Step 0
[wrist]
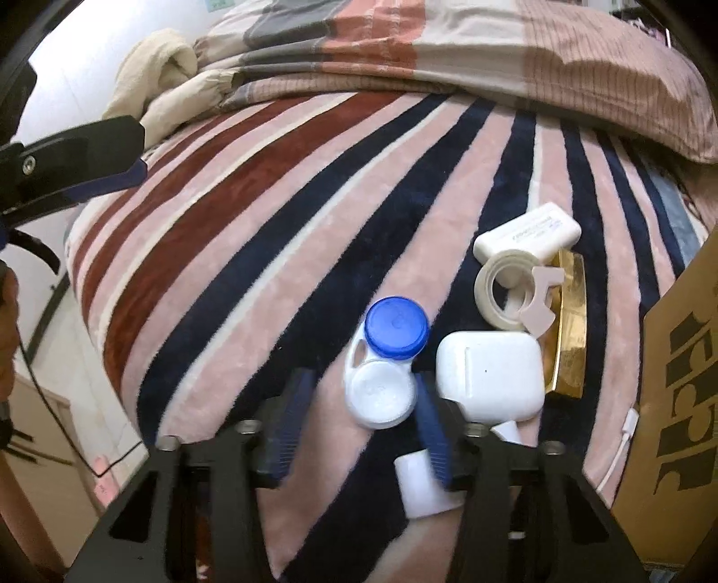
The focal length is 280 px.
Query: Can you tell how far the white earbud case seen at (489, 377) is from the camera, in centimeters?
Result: 10.4 cm
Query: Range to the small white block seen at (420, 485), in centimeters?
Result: 8.7 cm
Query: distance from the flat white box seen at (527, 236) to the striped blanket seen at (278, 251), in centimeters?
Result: 15.8 cm
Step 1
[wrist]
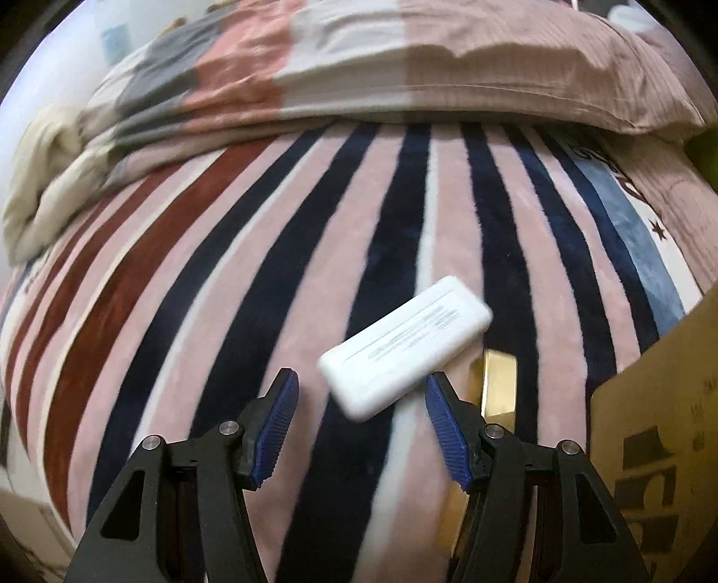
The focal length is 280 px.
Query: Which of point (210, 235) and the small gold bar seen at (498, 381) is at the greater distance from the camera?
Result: point (210, 235)
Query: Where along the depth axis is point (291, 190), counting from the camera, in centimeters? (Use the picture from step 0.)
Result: 20.9 cm
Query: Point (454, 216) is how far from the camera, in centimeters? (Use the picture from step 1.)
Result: 18.6 cm
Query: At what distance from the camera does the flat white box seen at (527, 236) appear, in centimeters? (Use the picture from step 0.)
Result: 13.9 cm
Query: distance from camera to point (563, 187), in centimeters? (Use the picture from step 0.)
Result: 18.0 cm
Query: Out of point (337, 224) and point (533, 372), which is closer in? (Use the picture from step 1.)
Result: point (533, 372)
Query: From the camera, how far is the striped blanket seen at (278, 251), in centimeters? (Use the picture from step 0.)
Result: 17.4 cm
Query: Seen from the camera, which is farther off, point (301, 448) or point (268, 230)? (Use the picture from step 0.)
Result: point (268, 230)
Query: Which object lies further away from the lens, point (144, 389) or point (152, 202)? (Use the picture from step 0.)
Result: point (152, 202)
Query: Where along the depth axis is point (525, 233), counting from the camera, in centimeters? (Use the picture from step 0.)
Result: 14.0 cm
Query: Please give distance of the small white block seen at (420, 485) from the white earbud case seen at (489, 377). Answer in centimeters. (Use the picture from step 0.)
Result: 5.2 cm
